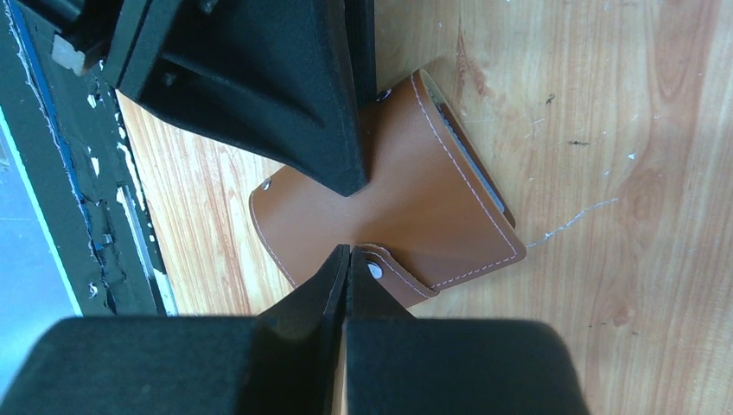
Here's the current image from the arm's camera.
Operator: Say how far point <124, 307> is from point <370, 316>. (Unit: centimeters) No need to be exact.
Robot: approx 29 cm
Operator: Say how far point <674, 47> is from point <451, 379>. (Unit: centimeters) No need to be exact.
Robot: approx 14 cm
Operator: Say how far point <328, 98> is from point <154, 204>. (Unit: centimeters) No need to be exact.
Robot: approx 18 cm
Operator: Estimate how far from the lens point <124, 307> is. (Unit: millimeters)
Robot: It's roughly 293 mm from the lens.
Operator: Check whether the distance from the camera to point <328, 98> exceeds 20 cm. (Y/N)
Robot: N
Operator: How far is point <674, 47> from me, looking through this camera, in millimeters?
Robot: I'd say 114 mm.
